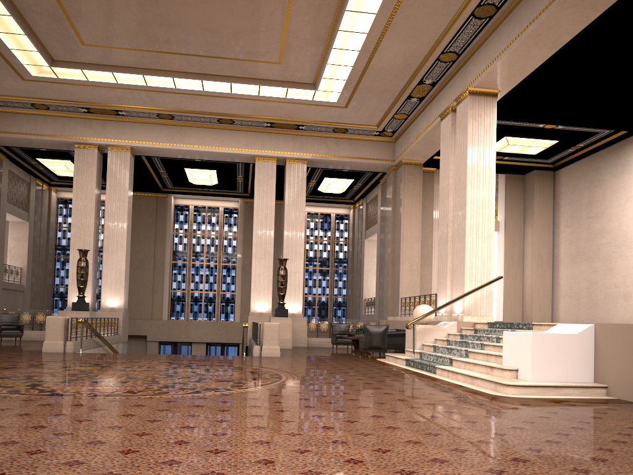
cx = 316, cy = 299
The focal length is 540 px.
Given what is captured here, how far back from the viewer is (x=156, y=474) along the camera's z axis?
3.06 metres

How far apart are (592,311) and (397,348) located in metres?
6.67

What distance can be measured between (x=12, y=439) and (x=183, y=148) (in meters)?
15.4

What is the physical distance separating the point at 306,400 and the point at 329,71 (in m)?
10.6

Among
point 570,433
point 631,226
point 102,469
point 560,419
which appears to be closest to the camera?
point 102,469

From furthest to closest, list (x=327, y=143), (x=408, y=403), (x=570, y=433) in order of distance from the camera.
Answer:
(x=327, y=143) → (x=408, y=403) → (x=570, y=433)

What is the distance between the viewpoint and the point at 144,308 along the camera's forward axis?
79.1 ft

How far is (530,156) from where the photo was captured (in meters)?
18.0

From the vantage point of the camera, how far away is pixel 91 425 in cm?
437

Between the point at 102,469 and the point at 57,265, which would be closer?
the point at 102,469

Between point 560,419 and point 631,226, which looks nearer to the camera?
point 560,419

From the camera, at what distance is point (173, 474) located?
3.08 metres

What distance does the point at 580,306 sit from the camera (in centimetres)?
1740

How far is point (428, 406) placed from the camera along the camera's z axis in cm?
592

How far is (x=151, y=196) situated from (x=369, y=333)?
1483 cm

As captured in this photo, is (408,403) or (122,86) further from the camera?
(122,86)

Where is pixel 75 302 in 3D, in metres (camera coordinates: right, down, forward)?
(-7.07, 0.06, 15.94)

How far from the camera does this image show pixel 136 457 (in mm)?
3406

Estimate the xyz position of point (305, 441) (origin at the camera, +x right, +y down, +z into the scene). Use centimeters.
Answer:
(-8, 104, 399)

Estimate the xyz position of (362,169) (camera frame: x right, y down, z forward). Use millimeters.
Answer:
(1648, -4681, 19487)

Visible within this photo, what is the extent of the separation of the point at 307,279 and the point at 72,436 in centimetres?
2202

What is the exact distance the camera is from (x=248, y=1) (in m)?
11.3

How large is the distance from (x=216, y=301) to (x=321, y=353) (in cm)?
1152
